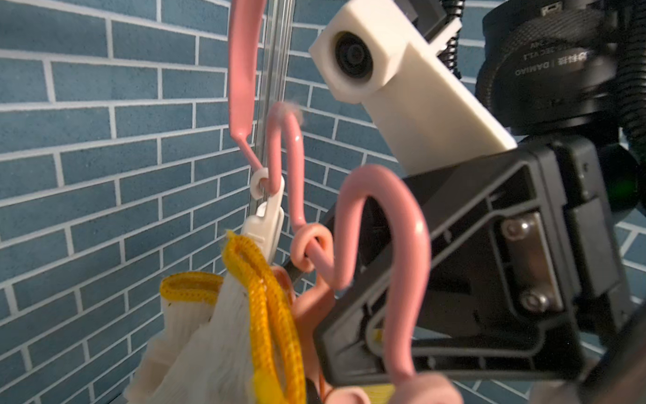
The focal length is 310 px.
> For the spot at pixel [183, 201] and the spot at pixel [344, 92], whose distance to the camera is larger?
the spot at pixel [183, 201]
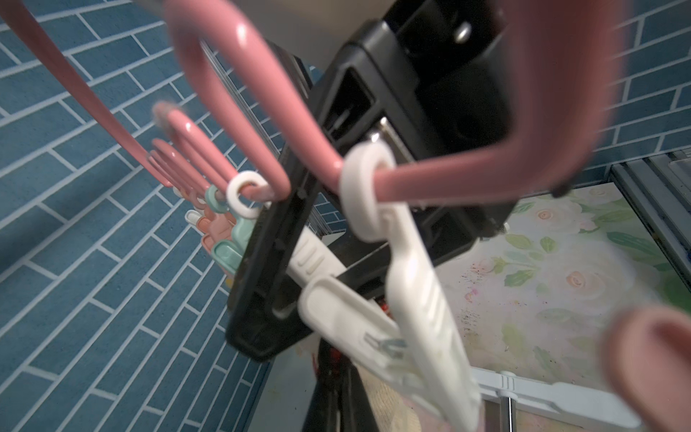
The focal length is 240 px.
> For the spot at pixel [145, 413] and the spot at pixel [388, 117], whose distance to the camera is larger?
the spot at pixel [145, 413]
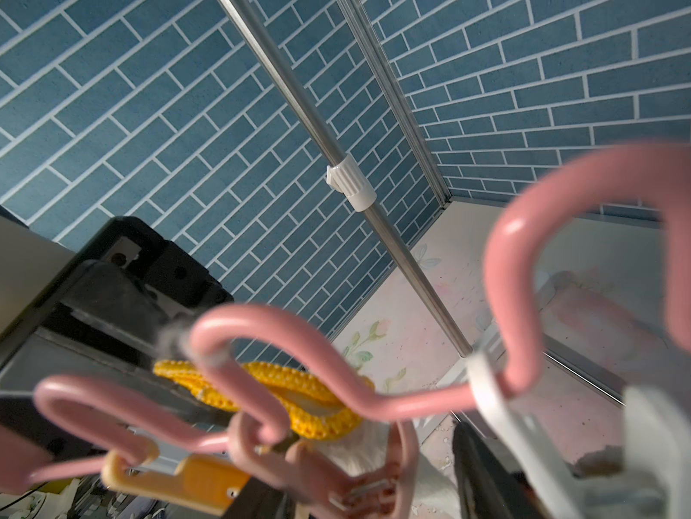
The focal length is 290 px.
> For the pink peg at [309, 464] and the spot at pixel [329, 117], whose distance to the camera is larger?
the spot at pixel [329, 117]
